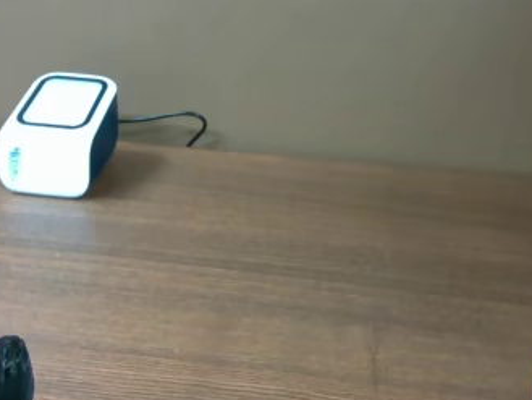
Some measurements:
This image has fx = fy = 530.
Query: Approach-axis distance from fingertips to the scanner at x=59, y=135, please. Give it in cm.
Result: 38.3 cm
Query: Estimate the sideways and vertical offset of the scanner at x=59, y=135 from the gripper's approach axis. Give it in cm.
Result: 21.3 cm left, then 10.1 cm down
